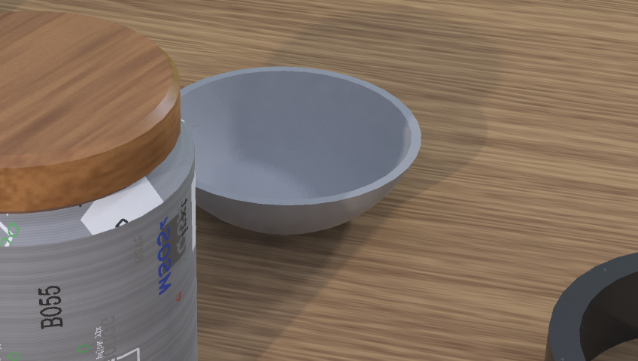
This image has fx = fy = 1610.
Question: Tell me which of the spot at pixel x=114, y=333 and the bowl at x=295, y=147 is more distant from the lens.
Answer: bowl at x=295, y=147

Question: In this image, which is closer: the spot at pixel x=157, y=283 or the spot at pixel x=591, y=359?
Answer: spot at pixel x=157, y=283

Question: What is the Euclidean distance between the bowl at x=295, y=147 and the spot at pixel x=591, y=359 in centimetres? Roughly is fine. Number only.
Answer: 13

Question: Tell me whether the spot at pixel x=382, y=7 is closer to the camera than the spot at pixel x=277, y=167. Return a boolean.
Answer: false

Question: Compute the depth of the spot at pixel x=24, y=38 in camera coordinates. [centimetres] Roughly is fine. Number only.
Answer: 39

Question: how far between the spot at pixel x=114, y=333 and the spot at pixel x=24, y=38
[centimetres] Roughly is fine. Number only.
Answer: 8

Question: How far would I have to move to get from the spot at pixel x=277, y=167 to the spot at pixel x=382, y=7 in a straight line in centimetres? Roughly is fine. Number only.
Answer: 13

